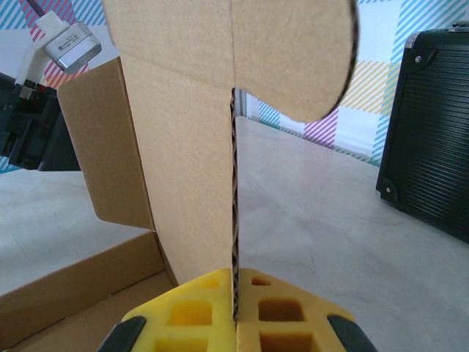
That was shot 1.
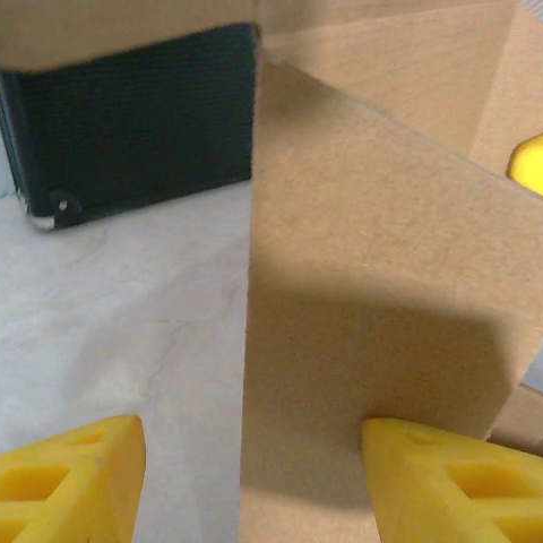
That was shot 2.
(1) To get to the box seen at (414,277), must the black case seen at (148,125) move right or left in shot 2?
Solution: right
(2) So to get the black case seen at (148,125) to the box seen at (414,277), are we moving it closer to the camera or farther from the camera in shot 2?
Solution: closer
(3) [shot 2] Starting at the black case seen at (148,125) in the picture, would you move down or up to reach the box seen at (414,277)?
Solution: down
